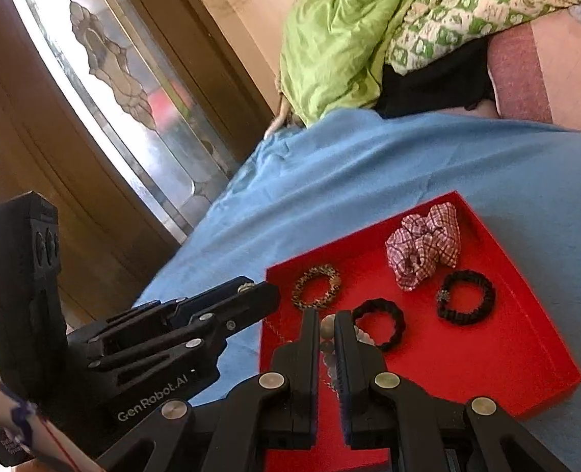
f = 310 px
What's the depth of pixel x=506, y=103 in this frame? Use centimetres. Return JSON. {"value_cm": 40.2}
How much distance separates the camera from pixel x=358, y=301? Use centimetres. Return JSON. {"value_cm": 30.4}
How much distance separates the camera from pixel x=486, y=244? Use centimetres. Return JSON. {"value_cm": 25.4}
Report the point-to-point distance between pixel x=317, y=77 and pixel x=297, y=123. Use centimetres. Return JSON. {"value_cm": 20.7}
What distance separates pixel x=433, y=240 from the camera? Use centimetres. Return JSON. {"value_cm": 27.3}
